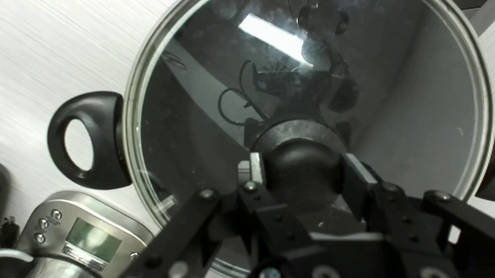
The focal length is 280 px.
the pot handle - width: 0.059 m.
distance camera to the pot handle: 0.210 m.
